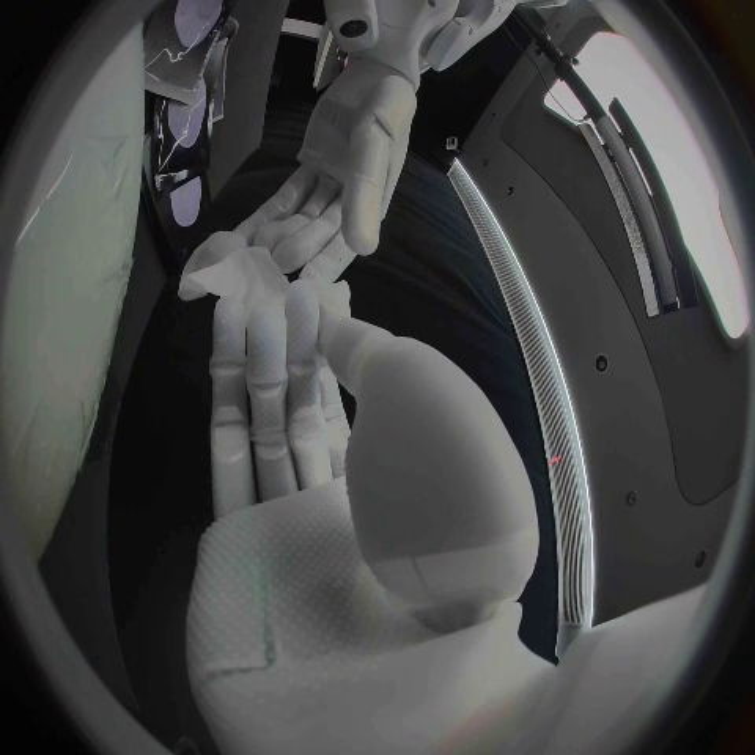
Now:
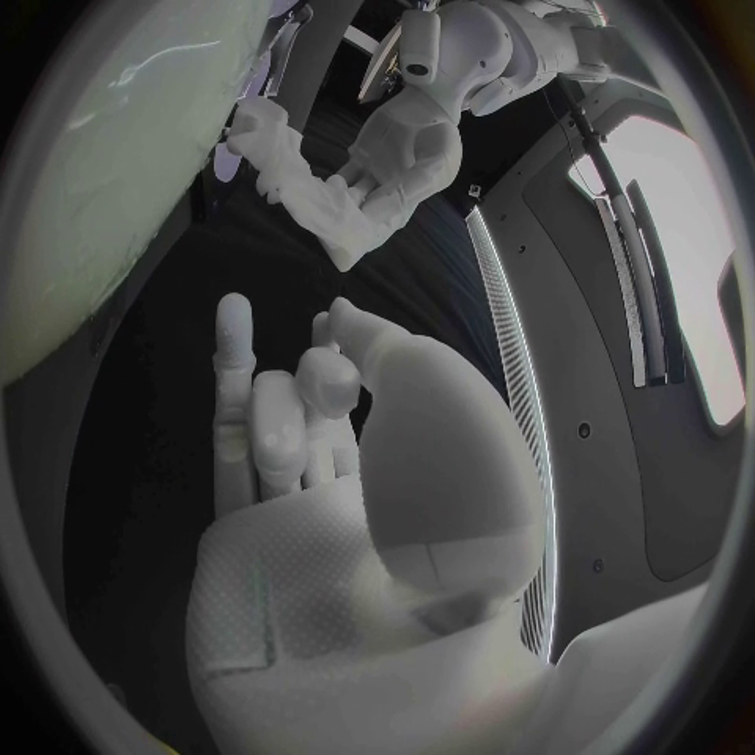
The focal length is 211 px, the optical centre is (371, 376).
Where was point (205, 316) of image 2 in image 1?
[204, 356]
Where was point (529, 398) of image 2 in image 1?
[541, 341]
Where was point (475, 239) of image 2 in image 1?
[461, 193]
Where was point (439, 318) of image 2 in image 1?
[438, 284]
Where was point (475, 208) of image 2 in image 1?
[455, 161]
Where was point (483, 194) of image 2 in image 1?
[461, 144]
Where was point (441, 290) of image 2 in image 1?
[435, 254]
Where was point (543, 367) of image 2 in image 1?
[551, 307]
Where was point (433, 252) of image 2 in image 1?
[420, 218]
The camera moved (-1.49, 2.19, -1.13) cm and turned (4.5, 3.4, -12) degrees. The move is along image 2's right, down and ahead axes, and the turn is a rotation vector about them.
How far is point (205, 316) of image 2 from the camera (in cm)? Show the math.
Same point in image 1: (204, 356)
Lens distortion: too large to triangulate
Depth ~ 42.5 cm
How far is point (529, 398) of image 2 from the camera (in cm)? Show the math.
Same point in image 1: (541, 341)
Lens distortion: too large to triangulate
Depth ~ 121.0 cm
